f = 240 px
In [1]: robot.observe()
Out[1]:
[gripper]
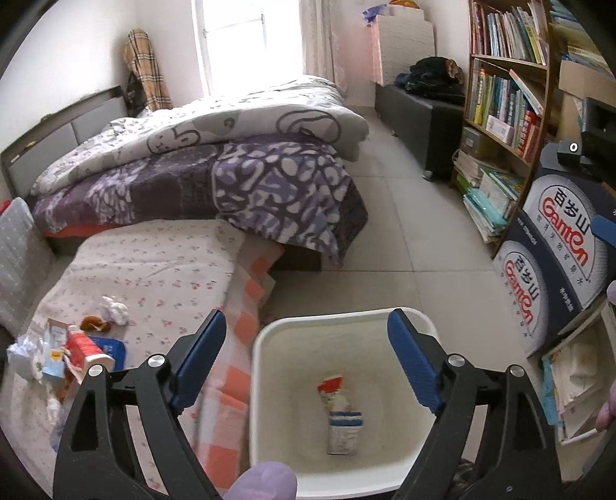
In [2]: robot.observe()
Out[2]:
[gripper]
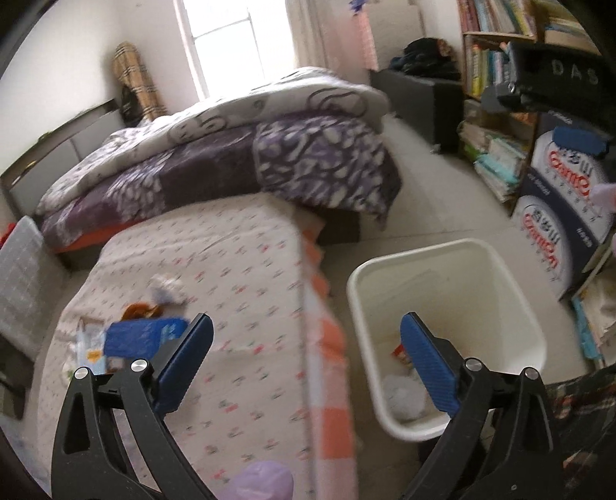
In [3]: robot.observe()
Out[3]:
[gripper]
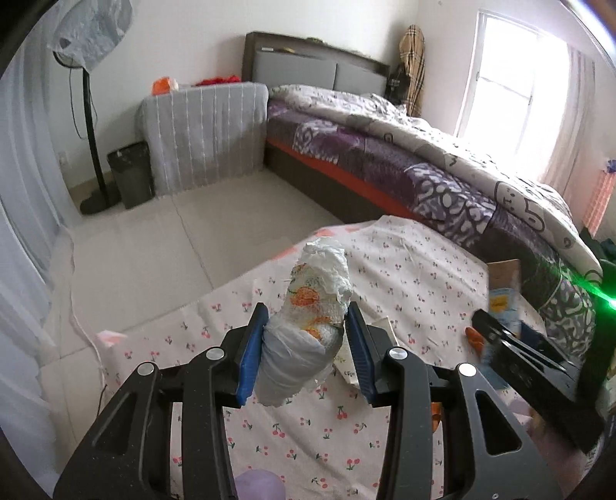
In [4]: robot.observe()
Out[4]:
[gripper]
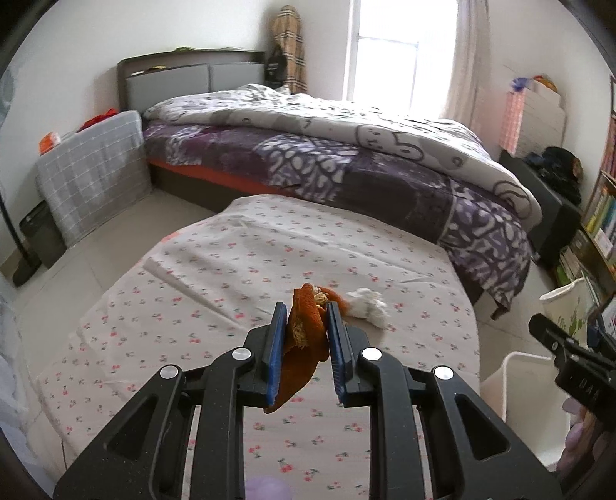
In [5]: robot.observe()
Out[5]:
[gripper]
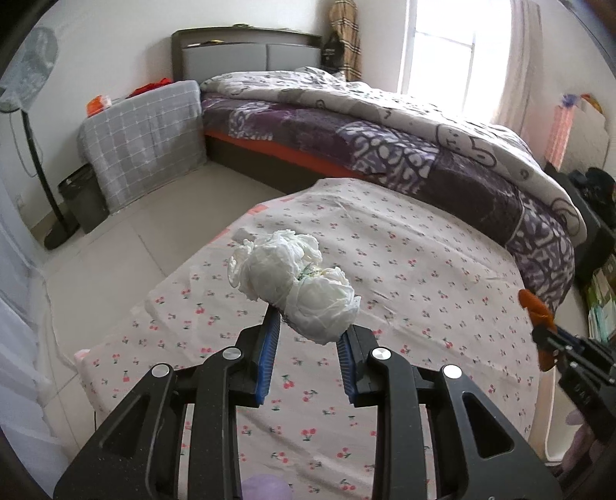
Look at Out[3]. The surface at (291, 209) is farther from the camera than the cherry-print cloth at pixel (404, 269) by 25 inches.
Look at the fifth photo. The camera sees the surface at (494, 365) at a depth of 9 inches.
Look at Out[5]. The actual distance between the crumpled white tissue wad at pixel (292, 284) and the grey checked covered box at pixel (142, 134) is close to 48 inches.
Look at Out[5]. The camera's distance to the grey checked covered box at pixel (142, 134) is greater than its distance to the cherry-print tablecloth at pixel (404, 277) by 19 inches.
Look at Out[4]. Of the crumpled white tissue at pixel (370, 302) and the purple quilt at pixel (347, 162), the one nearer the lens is the crumpled white tissue.
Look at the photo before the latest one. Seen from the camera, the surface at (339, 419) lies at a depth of 9 inches.
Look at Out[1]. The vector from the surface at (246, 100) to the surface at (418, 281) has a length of 42 inches.
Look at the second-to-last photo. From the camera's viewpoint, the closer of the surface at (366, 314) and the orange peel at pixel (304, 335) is the orange peel at pixel (304, 335).
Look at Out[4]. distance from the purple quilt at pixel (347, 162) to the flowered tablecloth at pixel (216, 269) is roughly 16 inches
